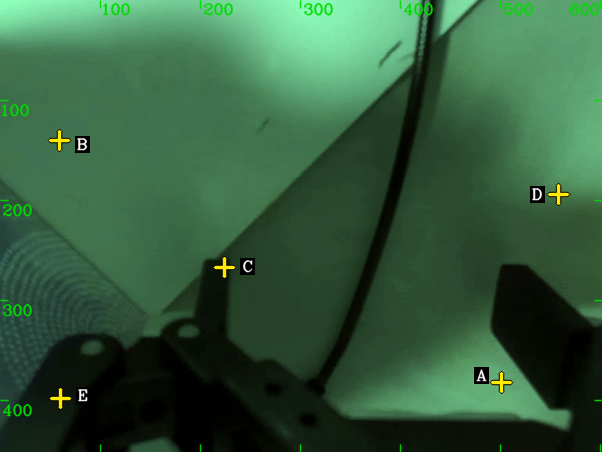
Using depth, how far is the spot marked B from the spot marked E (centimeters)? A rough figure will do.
About 9 cm
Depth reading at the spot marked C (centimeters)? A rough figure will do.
About 15 cm
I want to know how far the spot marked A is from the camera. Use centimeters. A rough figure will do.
About 20 cm
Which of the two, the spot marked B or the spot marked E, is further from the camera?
The spot marked B
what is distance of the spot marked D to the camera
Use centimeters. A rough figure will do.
About 17 cm
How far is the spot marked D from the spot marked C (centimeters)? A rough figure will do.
About 10 cm
